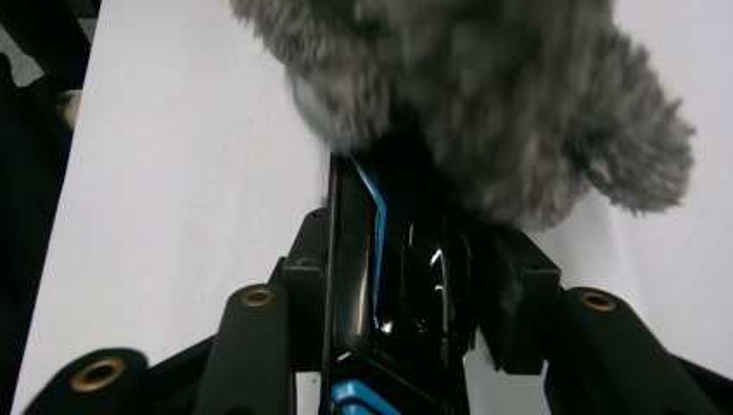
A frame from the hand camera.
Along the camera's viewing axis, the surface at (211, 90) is 15.2 cm out.
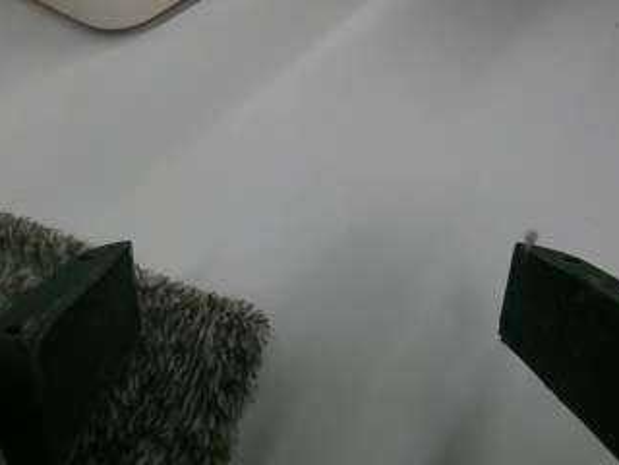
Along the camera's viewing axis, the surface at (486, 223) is 14.8 cm out.
